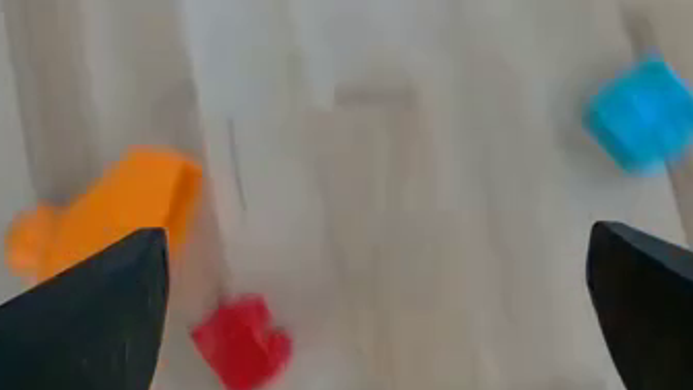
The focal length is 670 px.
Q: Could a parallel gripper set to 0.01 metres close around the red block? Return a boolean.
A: False
